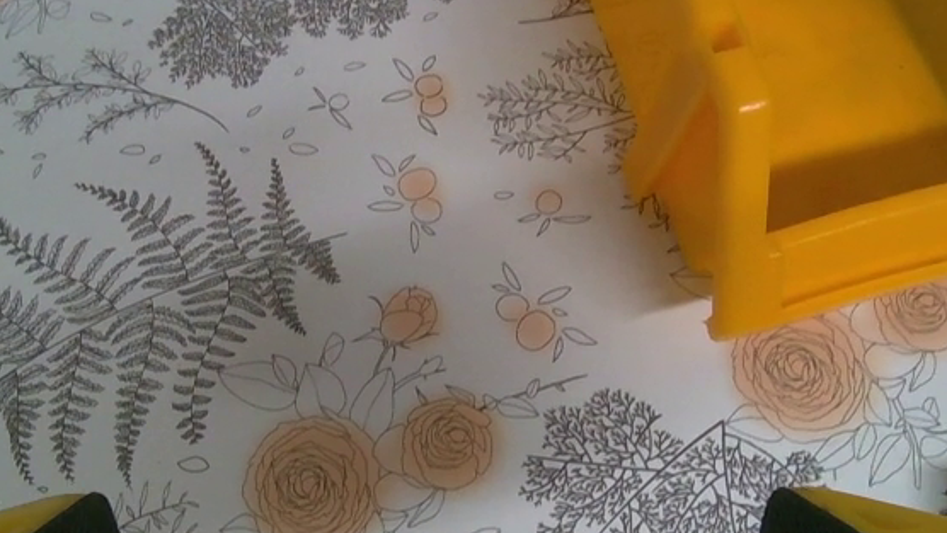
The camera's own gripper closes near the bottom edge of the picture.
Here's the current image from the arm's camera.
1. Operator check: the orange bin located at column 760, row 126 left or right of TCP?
right
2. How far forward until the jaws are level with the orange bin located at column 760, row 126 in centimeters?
6.8 centimetres
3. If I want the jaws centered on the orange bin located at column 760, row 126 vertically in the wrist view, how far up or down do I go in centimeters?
4.1 centimetres up
